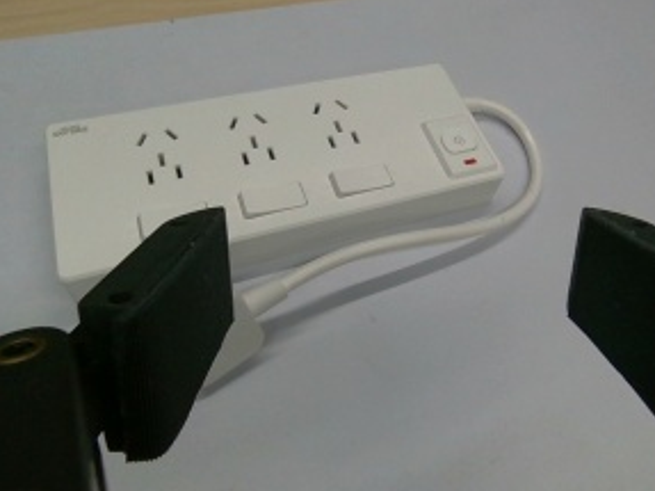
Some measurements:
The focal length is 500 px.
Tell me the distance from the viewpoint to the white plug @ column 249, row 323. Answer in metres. About 0.201 m.
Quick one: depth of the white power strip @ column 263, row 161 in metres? Maybe 0.239 m.
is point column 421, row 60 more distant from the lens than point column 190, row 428 yes
